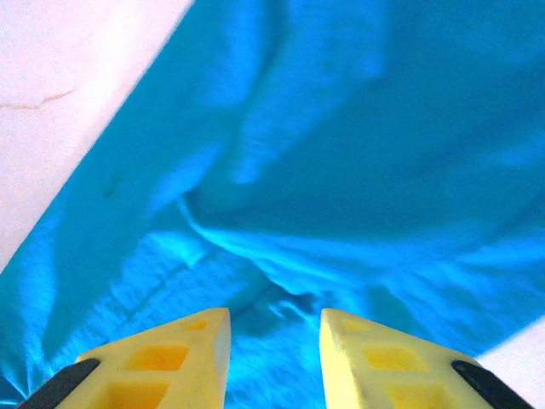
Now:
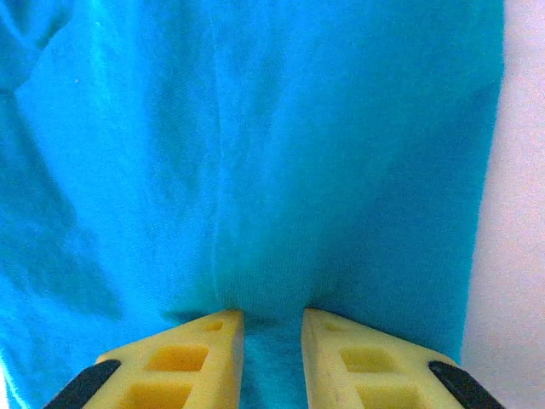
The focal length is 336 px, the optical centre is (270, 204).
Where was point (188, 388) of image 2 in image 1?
on the gripper
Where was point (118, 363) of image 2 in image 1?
on the gripper
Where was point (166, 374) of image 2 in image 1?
on the gripper
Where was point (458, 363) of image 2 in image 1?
on the gripper
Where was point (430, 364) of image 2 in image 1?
on the gripper
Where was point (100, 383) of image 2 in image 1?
on the gripper
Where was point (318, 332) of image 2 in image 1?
on the gripper
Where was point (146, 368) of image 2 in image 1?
on the gripper
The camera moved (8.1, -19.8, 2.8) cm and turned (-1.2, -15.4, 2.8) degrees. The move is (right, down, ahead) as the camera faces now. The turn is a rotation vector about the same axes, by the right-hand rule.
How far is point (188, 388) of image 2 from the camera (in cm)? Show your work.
Same point in image 1: it moves with the camera, so can't triangulate
Depth ~ 5.9 cm
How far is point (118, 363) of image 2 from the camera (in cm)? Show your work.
Same point in image 1: it moves with the camera, so can't triangulate
Depth ~ 6.3 cm
